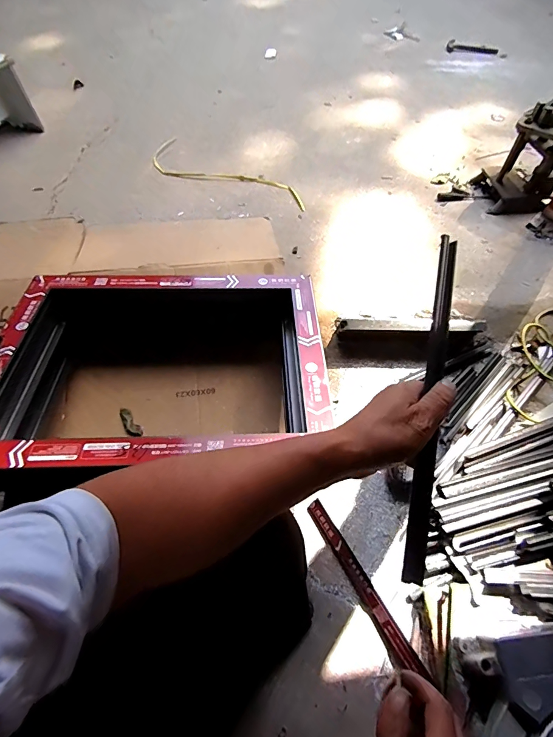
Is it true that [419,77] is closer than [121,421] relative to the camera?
No

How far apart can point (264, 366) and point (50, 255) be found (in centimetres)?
71.3

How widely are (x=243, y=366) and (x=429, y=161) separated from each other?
3.992 ft

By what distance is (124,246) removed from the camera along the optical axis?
44.94 inches

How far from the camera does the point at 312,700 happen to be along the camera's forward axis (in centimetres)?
64.5

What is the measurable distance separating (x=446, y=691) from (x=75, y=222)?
1466mm

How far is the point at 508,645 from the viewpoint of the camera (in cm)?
61.4

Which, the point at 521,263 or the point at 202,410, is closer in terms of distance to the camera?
the point at 202,410

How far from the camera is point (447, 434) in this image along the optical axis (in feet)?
2.927

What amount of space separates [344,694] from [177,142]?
72.13 inches

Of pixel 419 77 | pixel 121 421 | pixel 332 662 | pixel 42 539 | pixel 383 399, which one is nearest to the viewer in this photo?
pixel 42 539

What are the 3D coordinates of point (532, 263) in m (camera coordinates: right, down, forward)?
(0.793, -0.327, 1.163)

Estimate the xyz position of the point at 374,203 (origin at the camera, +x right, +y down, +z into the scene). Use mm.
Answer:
(352, -596, 1352)

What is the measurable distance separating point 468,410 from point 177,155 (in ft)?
4.704

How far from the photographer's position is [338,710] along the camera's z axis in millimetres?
638

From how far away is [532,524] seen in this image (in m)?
0.760

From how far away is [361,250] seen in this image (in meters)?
1.187

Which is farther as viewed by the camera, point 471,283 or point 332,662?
point 471,283

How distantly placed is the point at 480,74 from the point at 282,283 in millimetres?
2171

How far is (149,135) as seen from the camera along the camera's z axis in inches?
61.02

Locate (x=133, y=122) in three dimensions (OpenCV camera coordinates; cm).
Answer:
(-59.9, -103.3, 157.4)

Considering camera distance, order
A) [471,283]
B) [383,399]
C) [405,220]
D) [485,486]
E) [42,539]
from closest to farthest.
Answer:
[42,539] → [383,399] → [485,486] → [471,283] → [405,220]

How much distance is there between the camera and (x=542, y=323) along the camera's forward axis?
105.0 cm
